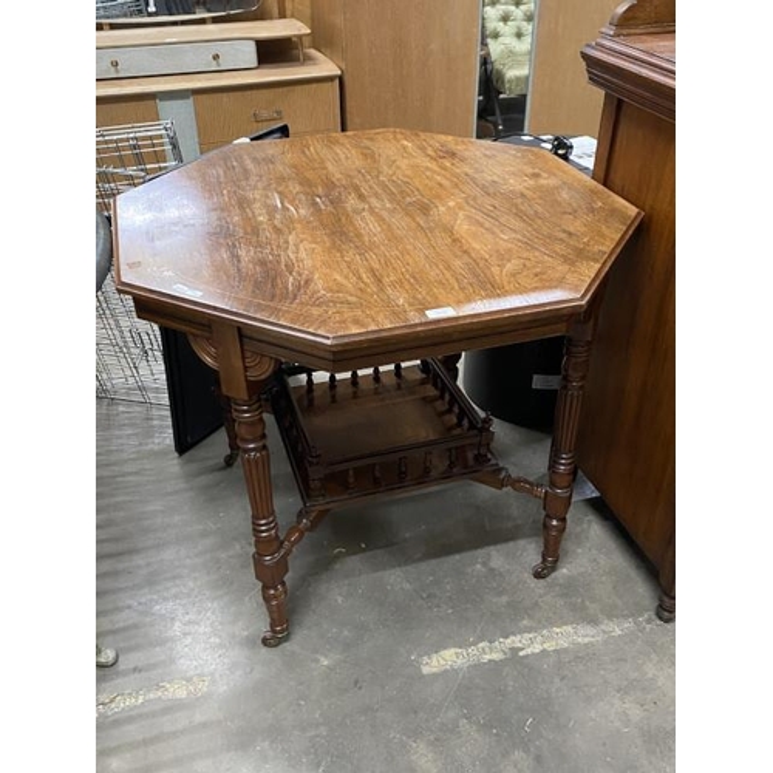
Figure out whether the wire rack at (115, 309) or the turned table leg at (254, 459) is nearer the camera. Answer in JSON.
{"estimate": "turned table leg"}
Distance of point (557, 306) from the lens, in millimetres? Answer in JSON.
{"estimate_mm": 1746}
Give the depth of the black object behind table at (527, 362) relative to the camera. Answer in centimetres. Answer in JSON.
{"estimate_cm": 256}
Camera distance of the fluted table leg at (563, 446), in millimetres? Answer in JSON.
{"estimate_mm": 2103}
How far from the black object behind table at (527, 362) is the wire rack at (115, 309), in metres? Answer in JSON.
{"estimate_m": 1.09}
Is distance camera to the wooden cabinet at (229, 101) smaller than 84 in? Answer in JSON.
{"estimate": false}
